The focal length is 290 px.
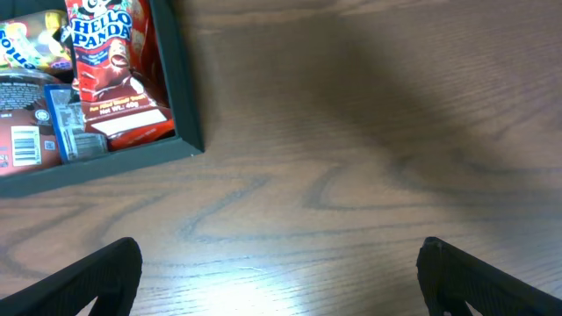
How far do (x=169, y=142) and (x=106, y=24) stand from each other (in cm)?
10.9

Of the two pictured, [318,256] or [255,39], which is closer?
[318,256]

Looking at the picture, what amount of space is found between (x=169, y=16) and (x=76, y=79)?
119 millimetres

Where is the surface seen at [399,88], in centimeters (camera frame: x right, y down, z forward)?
(14.0, -8.0, 33.0)

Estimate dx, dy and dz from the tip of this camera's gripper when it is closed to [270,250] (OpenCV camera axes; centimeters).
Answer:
(-0.9, 6.4, 20.5)

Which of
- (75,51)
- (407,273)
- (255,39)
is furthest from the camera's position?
(255,39)

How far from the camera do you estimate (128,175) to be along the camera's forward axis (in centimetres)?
31.0

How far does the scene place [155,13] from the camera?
0.25 meters

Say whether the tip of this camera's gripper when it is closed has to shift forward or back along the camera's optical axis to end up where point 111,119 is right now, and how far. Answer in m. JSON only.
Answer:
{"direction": "forward", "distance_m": 0.139}

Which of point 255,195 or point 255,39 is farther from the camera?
point 255,39

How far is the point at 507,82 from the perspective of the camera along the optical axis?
33.3 centimetres

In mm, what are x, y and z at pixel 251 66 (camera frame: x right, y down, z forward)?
(-31, -105, 332)

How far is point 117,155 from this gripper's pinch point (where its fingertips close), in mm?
207

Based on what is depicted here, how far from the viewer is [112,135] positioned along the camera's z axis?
0.26 meters

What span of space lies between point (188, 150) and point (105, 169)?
83 millimetres

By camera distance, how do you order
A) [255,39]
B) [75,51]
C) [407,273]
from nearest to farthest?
[75,51] → [407,273] → [255,39]

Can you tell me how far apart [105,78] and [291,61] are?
19.3 cm

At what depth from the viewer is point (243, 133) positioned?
1.048ft

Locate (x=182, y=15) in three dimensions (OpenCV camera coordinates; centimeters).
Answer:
(-11.6, -17.0, 34.1)

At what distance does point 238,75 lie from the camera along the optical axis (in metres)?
0.33

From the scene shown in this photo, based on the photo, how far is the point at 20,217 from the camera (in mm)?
301

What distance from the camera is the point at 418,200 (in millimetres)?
310

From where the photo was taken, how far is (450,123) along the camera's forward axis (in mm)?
324

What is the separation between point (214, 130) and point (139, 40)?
114mm

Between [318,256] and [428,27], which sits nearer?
[318,256]

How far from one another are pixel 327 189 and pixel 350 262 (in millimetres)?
80

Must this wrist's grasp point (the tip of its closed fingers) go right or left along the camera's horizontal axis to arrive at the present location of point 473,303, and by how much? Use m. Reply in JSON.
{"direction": "right", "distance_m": 0.048}
